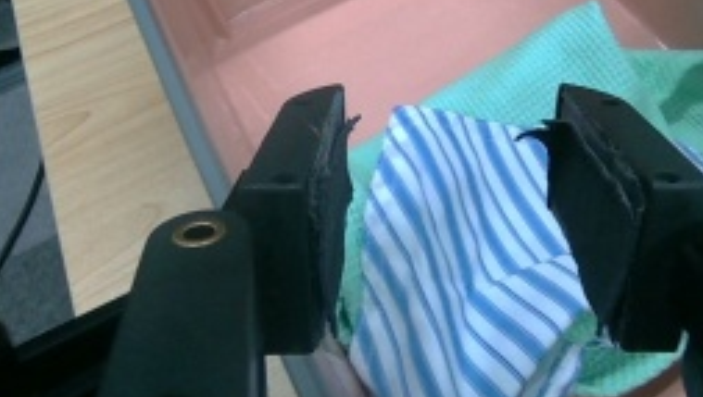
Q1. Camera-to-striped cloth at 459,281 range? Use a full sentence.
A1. The depth of the striped cloth at 459,281 is 178 millimetres.

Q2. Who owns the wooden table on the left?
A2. The photo can't tell me who owns the table.

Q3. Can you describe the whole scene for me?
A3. A black two-jawed gripper is poised over a pinkish bin holding a blue and white striped cloth and some green textured fabric. To the left is a light wood-grain surface, with a grey floor and a dark cable beyond it.

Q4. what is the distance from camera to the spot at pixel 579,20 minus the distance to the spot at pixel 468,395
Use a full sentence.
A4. The range offset of the spot at pixel 579,20 beyond the spot at pixel 468,395 is 55 millimetres.

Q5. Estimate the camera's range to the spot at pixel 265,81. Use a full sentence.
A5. The distance from the camera to the spot at pixel 265,81 is 269 millimetres.

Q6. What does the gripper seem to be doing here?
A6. It seems to be reaching into a container to pick up a piece of fabric.

